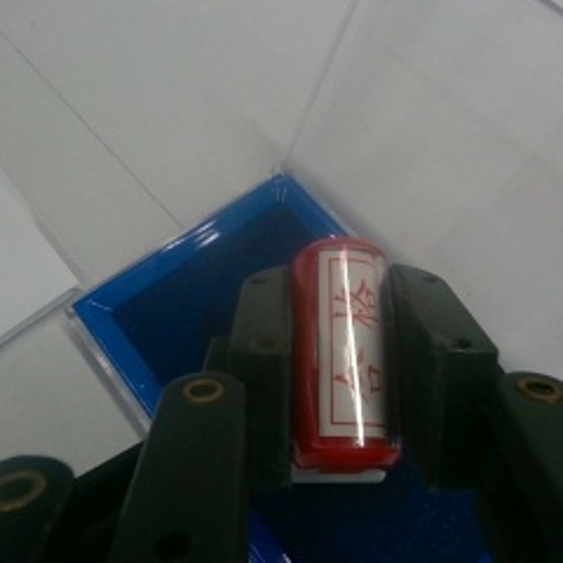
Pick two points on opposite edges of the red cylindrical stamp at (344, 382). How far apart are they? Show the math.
True size ≈ 4.4 cm
Opposite edges: (343, 240), (346, 472)
Size in pixels = sqrt((346 - 343)^2 + (472 - 240)^2) = 232 px
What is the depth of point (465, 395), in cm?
7.4
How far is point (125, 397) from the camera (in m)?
0.14
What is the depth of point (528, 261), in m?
0.19
